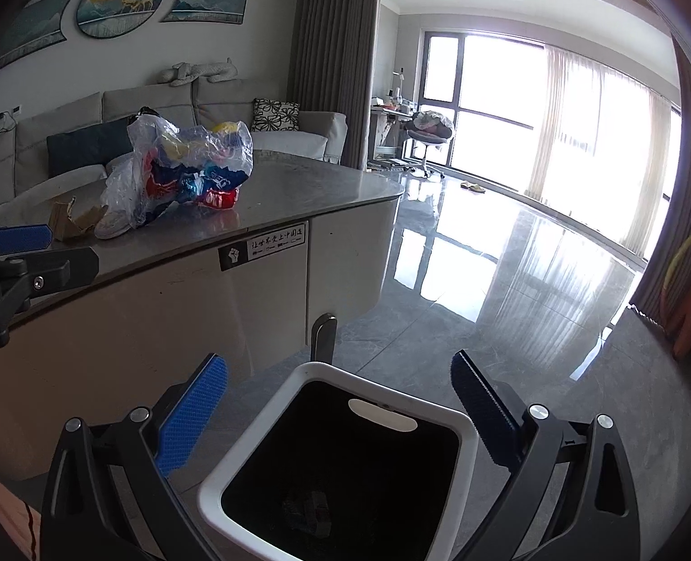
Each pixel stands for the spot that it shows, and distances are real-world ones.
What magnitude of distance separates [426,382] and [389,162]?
301.5cm

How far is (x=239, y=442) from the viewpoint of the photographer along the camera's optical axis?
199 millimetres

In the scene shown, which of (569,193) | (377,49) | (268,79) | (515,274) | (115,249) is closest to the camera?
(115,249)

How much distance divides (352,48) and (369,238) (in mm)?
2216

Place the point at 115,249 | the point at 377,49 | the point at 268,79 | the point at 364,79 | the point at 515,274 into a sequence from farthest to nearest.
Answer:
the point at 377,49 > the point at 268,79 > the point at 364,79 > the point at 515,274 > the point at 115,249

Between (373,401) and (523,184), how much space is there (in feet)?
11.977

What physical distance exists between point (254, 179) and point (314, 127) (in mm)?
1754

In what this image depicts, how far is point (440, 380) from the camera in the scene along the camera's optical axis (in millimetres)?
628

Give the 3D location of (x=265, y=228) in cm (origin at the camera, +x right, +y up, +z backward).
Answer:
(-8.9, 5.7, -29.5)

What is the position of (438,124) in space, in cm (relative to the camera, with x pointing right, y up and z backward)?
(111.0, 184.7, -277.7)

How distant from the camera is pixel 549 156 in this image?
2.371 meters

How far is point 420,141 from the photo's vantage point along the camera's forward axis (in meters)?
2.855

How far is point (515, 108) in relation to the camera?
247.7 cm

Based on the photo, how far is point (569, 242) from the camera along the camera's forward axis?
73.39 inches

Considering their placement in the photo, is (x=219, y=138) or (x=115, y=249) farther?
(x=219, y=138)

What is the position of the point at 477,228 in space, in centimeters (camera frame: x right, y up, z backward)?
(88.0, 34.5, -167.5)

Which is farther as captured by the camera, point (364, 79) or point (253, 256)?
point (364, 79)

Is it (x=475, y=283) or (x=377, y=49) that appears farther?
(x=377, y=49)

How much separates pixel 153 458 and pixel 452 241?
1546 mm

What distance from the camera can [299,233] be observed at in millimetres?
334

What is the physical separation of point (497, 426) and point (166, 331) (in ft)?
0.991

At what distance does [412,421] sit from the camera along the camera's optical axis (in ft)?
0.845

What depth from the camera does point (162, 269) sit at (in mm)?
222
